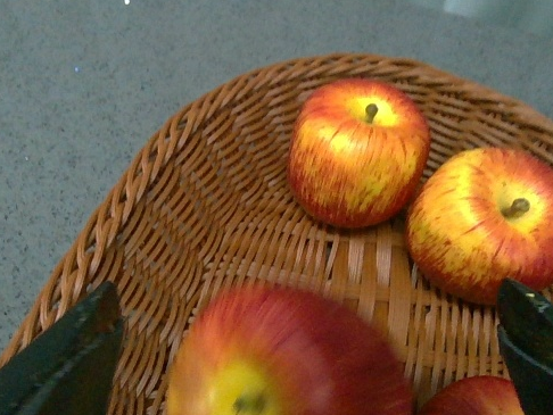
How far does point (543, 48) lie from the point of view of this shot? No need to be exact. Tell me briefly.
The camera is separated from point (543, 48) by 413 millimetres.

I want to know how far point (137, 3) is from the camera. No need to be exact. Tell me briefly.
The depth at point (137, 3) is 407 millimetres.

In terms of distance to the camera, which is greater: point (476, 67) or point (348, 165)? Use a full sentence.
Ranking point (476, 67) and point (348, 165) by depth, the farther comes out as point (476, 67).

So how far away from us is point (432, 248) in this picture? No need to be exact. Use a full sentence.
Seen from the camera, point (432, 248) lies at a depth of 202 millimetres.

